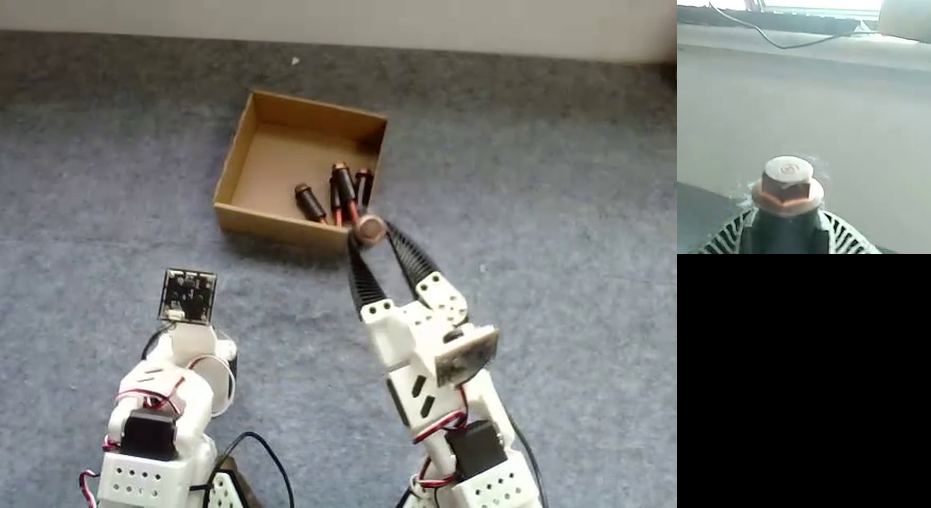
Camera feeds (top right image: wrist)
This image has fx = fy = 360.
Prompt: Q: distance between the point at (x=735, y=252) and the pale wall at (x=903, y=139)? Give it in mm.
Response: They're about 390 millimeters apart.

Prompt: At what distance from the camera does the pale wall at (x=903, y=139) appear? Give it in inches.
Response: The pale wall at (x=903, y=139) sits about 18.2 inches away.

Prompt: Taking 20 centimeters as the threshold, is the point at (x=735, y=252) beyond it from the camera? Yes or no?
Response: no

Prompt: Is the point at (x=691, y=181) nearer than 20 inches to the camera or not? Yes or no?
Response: no

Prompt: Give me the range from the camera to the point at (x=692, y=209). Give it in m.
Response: Around 0.541 meters.

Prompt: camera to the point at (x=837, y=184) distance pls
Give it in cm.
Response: It's 50.7 centimeters away.

